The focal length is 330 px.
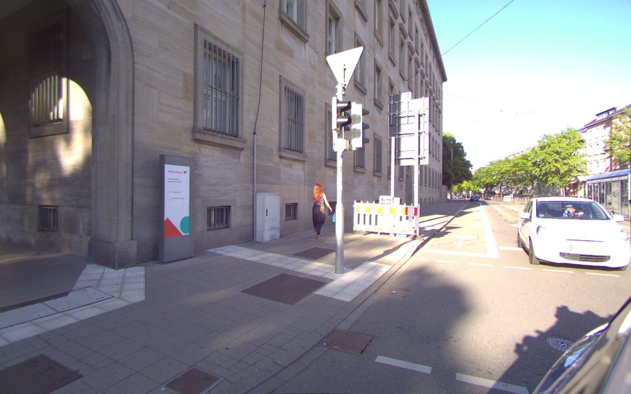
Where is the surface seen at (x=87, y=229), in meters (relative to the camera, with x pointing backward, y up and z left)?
(-6.14, -0.65, 4.22)

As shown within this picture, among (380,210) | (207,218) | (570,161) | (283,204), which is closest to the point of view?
(207,218)

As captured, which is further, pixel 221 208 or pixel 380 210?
pixel 380 210

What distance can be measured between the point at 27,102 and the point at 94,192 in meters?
3.45

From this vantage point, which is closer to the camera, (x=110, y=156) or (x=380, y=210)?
(x=110, y=156)

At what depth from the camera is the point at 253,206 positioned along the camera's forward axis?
29.0 feet

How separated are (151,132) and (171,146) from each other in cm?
49

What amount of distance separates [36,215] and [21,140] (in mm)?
1758

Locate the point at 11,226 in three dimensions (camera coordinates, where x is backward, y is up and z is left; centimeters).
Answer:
(-758, -74, 697)

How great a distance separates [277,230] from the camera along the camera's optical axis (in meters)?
9.34

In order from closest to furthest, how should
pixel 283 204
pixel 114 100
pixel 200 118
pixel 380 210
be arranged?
pixel 114 100
pixel 200 118
pixel 283 204
pixel 380 210

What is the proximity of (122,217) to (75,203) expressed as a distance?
5.22 ft

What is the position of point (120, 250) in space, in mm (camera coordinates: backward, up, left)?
(-5502, -925, 3225)

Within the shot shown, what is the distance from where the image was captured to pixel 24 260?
584 cm

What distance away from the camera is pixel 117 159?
18.2 ft

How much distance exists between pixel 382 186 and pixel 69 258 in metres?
17.1

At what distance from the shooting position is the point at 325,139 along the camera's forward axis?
508 inches

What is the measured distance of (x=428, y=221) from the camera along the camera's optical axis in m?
16.7

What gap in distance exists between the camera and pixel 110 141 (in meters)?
5.60

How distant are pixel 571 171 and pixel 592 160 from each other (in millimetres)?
5943

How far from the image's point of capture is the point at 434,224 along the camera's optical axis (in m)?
15.0

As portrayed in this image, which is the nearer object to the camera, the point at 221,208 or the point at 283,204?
the point at 221,208

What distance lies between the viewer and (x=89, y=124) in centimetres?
610
